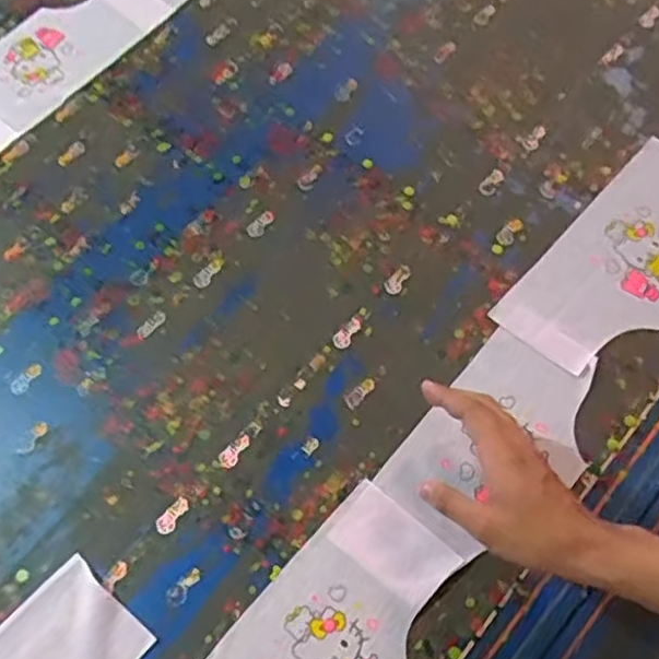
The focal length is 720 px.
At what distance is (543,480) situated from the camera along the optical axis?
50.1cm

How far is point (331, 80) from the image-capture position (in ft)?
2.819

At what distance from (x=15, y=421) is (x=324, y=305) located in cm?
30.8

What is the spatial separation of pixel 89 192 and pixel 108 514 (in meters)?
0.363

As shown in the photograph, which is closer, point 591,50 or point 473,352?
point 473,352

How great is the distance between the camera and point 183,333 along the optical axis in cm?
71.2

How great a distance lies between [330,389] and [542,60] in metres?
0.468

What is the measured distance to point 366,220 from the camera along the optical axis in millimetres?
758

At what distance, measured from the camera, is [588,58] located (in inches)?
33.15

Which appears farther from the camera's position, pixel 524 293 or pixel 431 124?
pixel 431 124

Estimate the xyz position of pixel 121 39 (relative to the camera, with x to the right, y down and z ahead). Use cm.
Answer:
(-25.4, -35.5, 92.4)

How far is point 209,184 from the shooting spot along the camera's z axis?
80.6 centimetres

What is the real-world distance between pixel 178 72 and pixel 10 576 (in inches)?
23.10

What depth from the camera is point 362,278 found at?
2.384 feet

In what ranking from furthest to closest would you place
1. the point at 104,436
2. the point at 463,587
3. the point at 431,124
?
the point at 431,124
the point at 104,436
the point at 463,587

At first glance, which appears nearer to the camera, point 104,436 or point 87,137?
point 104,436

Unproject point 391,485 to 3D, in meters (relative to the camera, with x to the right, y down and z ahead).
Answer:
(0.054, 0.136, 0.619)

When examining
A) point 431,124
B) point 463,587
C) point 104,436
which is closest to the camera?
point 463,587

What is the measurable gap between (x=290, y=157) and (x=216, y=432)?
322mm

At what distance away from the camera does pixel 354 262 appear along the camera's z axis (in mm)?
736

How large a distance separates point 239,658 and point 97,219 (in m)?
0.475

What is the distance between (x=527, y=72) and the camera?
828mm

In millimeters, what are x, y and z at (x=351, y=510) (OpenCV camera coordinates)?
(19, 155, 611)
